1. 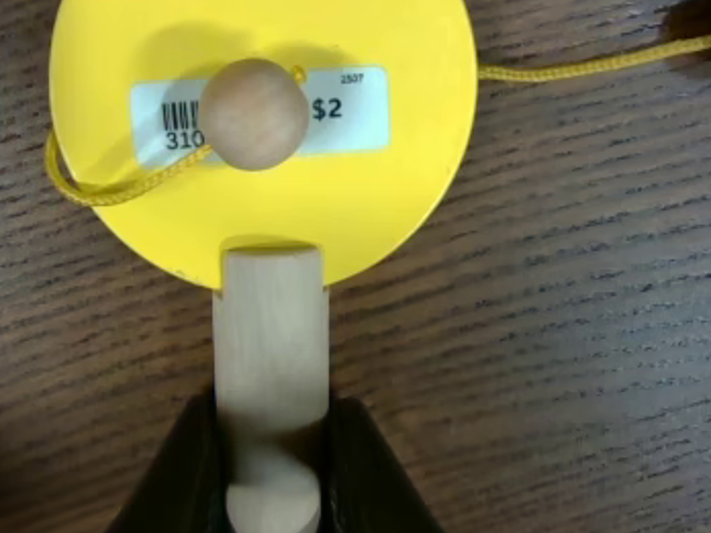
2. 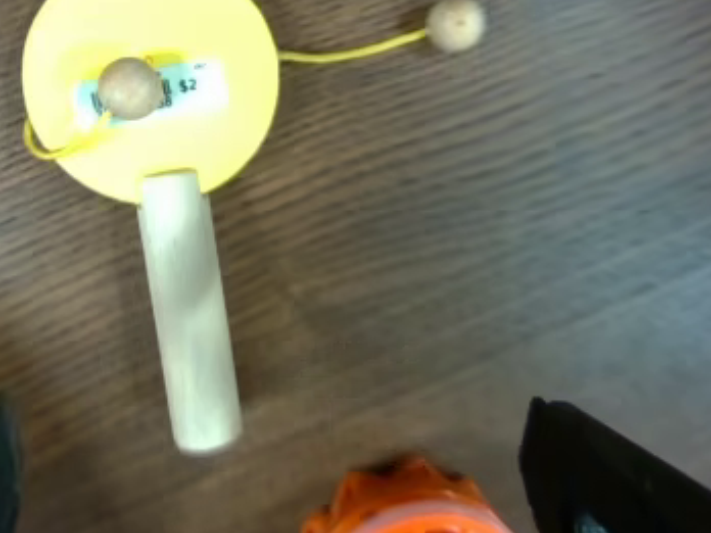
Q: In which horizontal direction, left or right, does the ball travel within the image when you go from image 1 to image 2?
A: Left.
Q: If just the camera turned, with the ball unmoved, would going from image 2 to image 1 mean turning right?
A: No.
